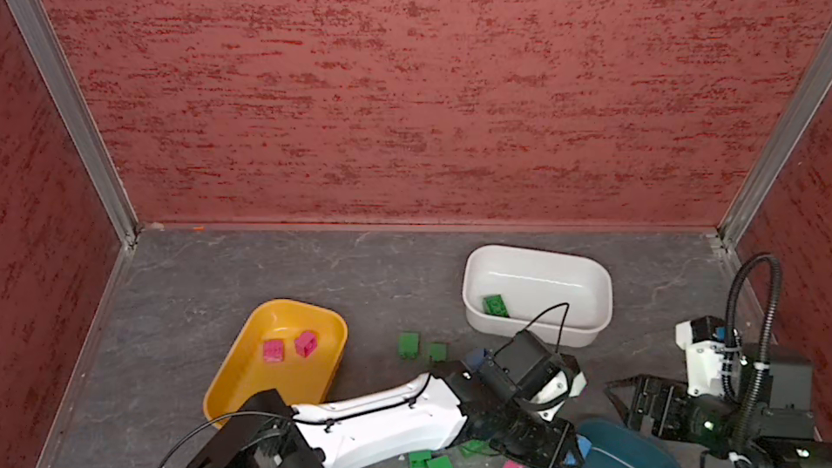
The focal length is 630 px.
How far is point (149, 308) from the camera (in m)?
1.120
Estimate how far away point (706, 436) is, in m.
0.685
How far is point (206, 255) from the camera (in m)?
1.207
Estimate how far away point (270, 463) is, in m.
0.931
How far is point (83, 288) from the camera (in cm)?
111.6
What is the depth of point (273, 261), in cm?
120.2
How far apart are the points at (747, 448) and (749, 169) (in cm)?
76.9
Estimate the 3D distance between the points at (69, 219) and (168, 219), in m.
0.222
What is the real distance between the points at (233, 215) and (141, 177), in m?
0.184
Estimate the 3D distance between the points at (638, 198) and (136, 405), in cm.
97.7
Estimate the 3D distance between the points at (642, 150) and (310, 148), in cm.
60.0
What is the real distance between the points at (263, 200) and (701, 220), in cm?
88.3
